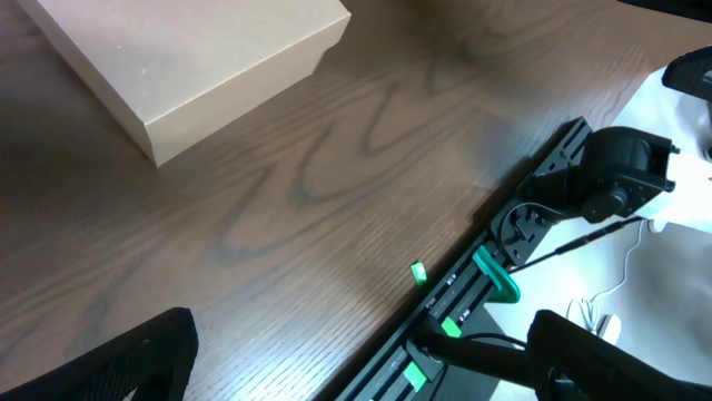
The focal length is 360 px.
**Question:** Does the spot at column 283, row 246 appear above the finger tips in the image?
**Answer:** Yes

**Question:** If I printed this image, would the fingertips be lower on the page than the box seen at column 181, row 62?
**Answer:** Yes

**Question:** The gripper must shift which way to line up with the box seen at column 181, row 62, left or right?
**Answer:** Left

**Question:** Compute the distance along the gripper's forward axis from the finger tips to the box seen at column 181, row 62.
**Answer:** 192 millimetres

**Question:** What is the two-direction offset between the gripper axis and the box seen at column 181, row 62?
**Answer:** 121 millimetres left; 49 millimetres up

